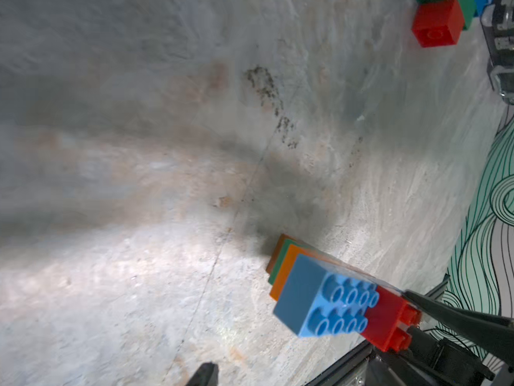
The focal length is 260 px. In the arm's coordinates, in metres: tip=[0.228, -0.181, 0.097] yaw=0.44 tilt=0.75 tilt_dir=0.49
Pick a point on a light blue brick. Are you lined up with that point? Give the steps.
Light blue brick: at (325, 299)
Spot straight below the gripper: (189, 265)
Gap right in the picture ≈ 0.033 m
Gap up in the picture ≈ 0.005 m, ignoring height (the point only appears below the landing spot because of the viewpoint)
Picture right, in the arm's axes = (cos(yaw), sin(yaw)) = (cos(0.44), sin(0.44)) = (0.905, 0.426)
Picture up, in the arm's axes = (-sin(yaw), cos(yaw)) = (-0.426, 0.905)
Move = gap right × picture right + gap up × picture up = 0.033 × (0.905, 0.426) + 0.005 × (-0.426, 0.905) = (0.028, 0.019) m
Target = tip + move = (0.228, -0.181) + (0.028, 0.019) = (0.256, -0.162) m
Length of the move = √(0.028² + 0.019²) = 0.034 m
Lined up (within 0.02 m)? 0.034 ≥ 0.02, so no
